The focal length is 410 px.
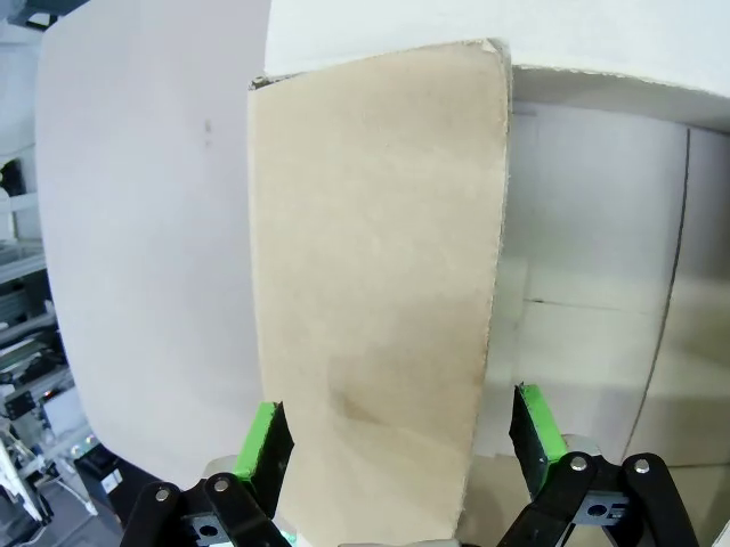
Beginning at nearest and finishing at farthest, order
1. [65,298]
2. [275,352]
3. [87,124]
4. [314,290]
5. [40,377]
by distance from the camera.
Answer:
[314,290]
[275,352]
[87,124]
[65,298]
[40,377]

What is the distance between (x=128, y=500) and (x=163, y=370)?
5.319ft

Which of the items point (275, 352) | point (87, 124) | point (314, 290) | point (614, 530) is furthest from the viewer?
point (87, 124)

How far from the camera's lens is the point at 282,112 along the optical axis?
0.145 metres

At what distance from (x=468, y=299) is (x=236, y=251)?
9.93 inches

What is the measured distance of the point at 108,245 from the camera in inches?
14.71

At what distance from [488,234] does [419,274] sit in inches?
0.94

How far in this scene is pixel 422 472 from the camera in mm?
125

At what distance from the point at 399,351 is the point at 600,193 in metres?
0.176

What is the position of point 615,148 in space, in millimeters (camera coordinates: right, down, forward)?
(148, -77, 205)

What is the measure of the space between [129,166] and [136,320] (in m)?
0.159

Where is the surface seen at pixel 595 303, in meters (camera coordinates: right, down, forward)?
(0.146, 0.015, 0.234)

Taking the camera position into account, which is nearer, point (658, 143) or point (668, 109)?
point (668, 109)

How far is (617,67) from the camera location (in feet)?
0.387

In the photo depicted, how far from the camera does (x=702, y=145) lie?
18.1 centimetres

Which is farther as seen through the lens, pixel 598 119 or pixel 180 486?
pixel 180 486

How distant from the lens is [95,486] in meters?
1.380

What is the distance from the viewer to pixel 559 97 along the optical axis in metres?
0.186

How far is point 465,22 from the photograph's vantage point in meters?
0.133

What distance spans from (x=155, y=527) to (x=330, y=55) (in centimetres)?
17.4

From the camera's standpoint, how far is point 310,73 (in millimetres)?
128

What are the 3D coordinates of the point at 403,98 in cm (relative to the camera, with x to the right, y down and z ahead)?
(1.0, -4.8, 10.1)

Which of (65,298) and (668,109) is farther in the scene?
(65,298)
